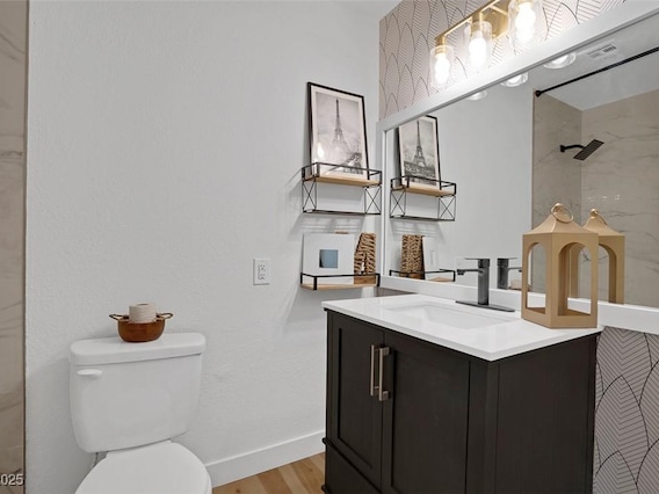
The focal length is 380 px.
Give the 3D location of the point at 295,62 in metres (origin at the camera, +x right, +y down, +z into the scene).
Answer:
(-0.17, -0.94, 1.91)

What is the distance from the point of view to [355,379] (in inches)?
54.9

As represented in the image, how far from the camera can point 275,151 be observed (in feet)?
6.12

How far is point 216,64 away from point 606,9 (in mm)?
1477

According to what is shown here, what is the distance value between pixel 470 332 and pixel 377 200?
47.0 inches

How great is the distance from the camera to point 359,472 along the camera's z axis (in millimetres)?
1358

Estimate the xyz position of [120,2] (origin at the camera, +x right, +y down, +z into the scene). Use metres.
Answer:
(-0.84, -0.99, 1.52)

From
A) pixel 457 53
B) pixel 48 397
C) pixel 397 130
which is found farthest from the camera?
pixel 397 130

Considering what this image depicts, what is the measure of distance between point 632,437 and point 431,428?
598 mm

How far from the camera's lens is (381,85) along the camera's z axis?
2174 mm

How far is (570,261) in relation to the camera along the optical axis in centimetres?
121

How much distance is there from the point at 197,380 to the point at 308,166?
44.0 inches

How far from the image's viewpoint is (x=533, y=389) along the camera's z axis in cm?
101

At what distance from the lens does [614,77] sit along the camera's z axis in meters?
1.17

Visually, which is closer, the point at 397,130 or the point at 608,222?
the point at 608,222

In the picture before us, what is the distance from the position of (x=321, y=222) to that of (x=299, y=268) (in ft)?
0.90

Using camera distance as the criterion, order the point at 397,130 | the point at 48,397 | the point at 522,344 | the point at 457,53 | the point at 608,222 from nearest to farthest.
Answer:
1. the point at 522,344
2. the point at 608,222
3. the point at 48,397
4. the point at 457,53
5. the point at 397,130

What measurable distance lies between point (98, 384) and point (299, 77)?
1.62 metres

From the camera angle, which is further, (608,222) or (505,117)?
(505,117)

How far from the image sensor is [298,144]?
193 centimetres

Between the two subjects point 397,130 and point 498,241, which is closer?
point 498,241

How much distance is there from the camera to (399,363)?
1.19 m

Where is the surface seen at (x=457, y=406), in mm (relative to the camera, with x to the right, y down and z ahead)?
(337, 419, 988)
